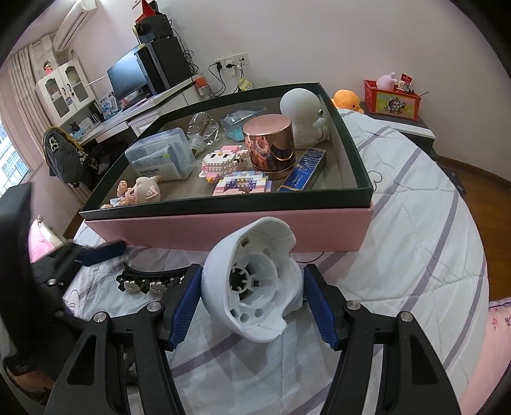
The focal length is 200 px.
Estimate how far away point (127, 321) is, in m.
0.07
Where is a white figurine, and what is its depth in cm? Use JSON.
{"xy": [303, 112], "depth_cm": 17.4}
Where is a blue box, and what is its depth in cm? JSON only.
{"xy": [307, 169], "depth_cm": 16.6}
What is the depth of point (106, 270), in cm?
17.4
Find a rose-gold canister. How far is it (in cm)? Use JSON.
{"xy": [268, 144], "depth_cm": 16.2}
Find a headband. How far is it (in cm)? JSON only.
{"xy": [150, 278], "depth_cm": 14.7}
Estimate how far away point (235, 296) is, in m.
0.09
